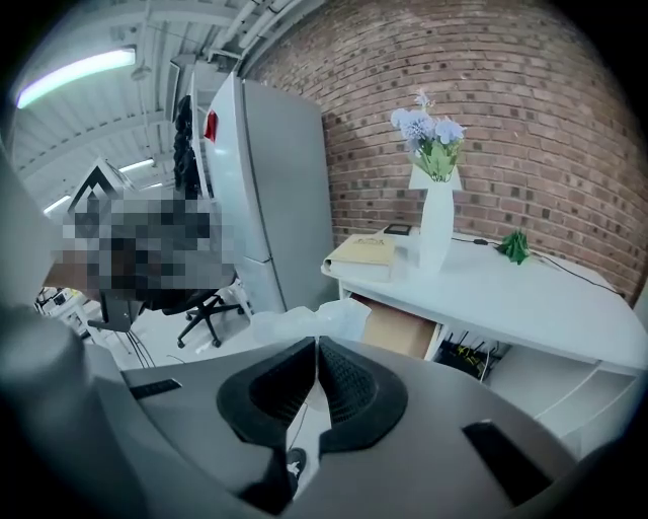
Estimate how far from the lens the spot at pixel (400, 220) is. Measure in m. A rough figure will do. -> 0.78
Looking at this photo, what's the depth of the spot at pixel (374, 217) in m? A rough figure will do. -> 0.87
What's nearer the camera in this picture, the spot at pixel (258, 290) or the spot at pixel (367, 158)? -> spot at pixel (367, 158)
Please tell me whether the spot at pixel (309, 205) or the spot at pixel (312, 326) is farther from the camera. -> spot at pixel (309, 205)
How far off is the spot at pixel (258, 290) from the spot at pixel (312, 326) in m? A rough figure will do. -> 0.87
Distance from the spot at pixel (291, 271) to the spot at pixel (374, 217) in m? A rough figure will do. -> 0.58
